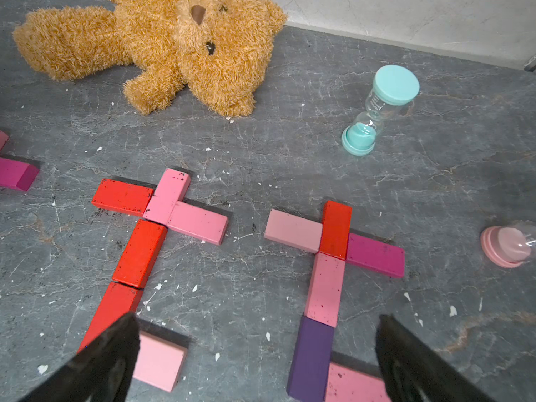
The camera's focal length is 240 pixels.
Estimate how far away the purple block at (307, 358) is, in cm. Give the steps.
Actual size ≈ 3.3 cm
Opposite edges: (293, 356), (329, 363)
Size in pixels = √((329 − 293)² + (363 − 356)²) = 37 px
Distance from the camera = focal length × actual size ÷ size in pixels = 240 × 3.3 ÷ 37 = 21.4 cm
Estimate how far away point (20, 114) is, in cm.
32.1
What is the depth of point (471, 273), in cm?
26.6
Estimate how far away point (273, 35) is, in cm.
30.0
